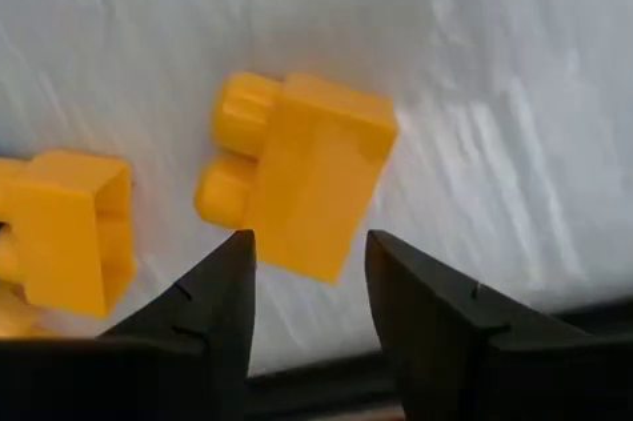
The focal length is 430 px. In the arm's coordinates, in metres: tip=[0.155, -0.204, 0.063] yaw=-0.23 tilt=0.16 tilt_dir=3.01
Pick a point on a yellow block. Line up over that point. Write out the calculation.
Yellow block: at (308, 132)
Going straight down, the gripper lands at: (315, 188)
Offset right in the picture: about -0.003 m
Offset up in the picture: about 0.020 m
Picture right, in the arm's axes = (cos(yaw), sin(yaw)) = (cos(-0.23), sin(-0.23)) = (0.974, -0.228)
Picture up, in the arm's axes = (-sin(yaw), cos(yaw)) = (0.228, 0.974)
Move = offset right * picture right + offset up * picture up = -0.003 * (0.974, -0.228) + 0.020 * (0.228, 0.974) = (0.002, 0.020) m
New position = tip + move = (0.155, -0.204) + (0.002, 0.020) = (0.157, -0.184) m
Distance to move = sqrt(0.002^2 + 0.020^2) = 0.02010 m
Lined up before moving (within 0.02 m)? 0.02010 >= 0.02, so no
